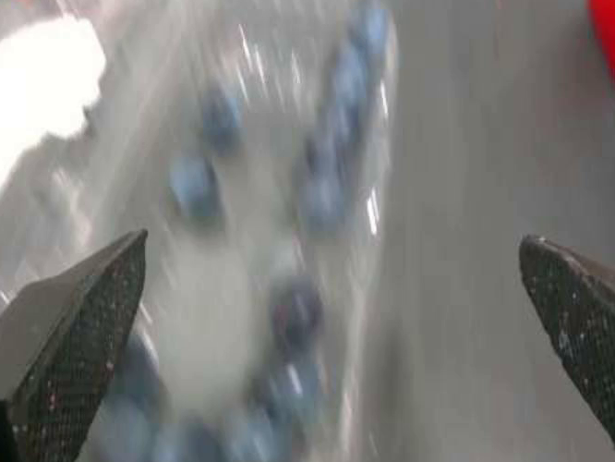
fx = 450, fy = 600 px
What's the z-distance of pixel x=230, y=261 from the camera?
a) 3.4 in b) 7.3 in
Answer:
b)
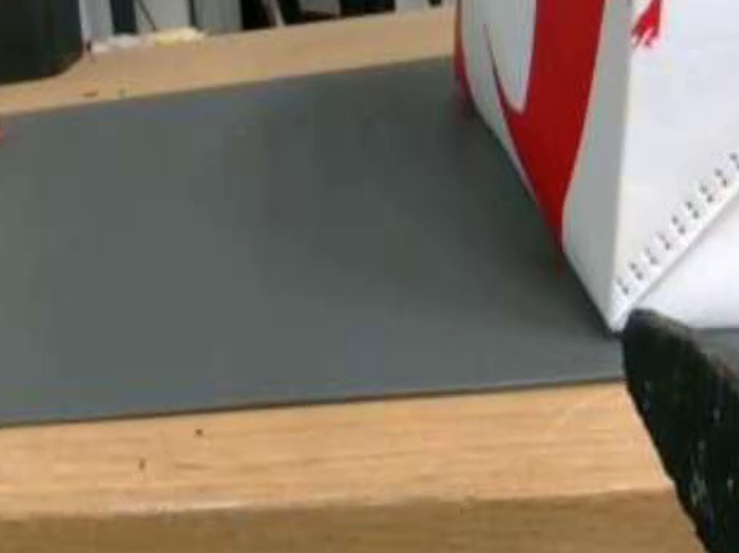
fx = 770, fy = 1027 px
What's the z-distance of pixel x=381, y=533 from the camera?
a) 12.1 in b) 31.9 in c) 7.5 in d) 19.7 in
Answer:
c)
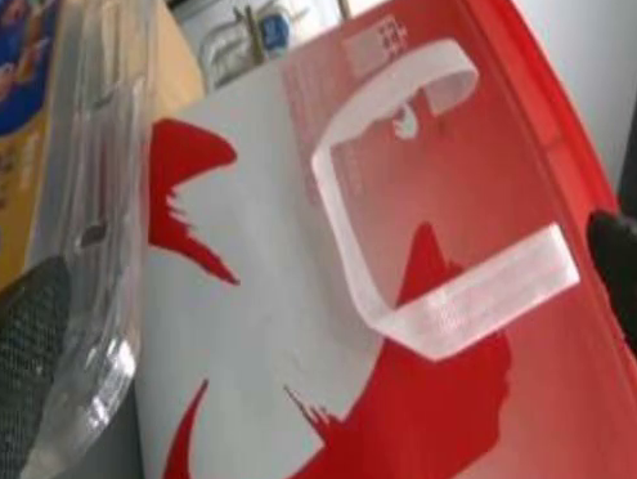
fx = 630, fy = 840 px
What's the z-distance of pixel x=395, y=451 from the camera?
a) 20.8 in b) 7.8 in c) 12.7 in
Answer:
c)
